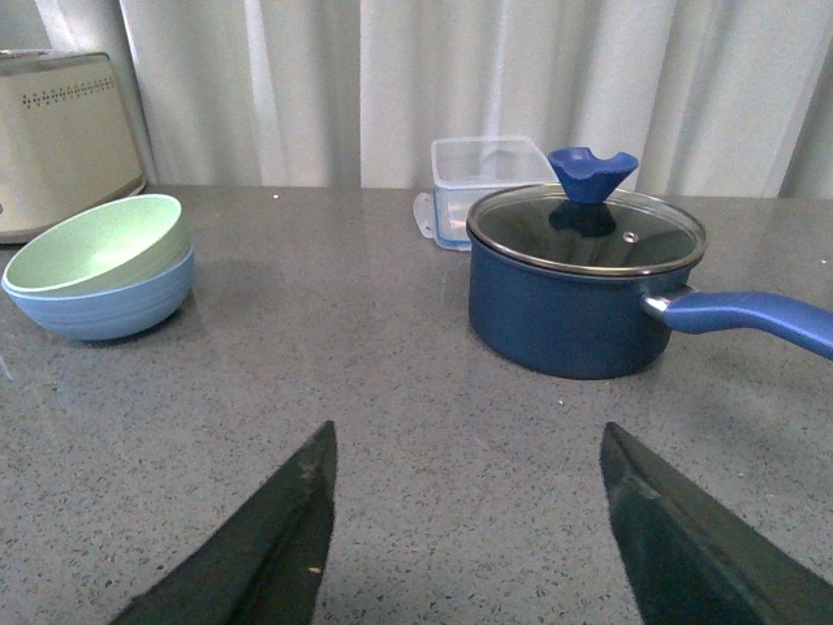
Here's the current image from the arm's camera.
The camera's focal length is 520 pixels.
For alignment with the green bowl located at x=117, y=244, is a left correction of the hand required? yes
Determine the left-right offset of the blue bowl located at x=117, y=313 from the fingertips. (Unit: cm) left: 22.4 centimetres
if the hand moves 20 centimetres straight ahead, does it still fall short of the green bowl located at x=117, y=244 yes
How far off is the long blue handle from the hand's fingertips? (Unit: cm) roughly 23.2 centimetres
What's the approach-axis offset to the blue bowl located at x=117, y=313 from the fingertips? (Unit: cm) roughly 24.5 centimetres
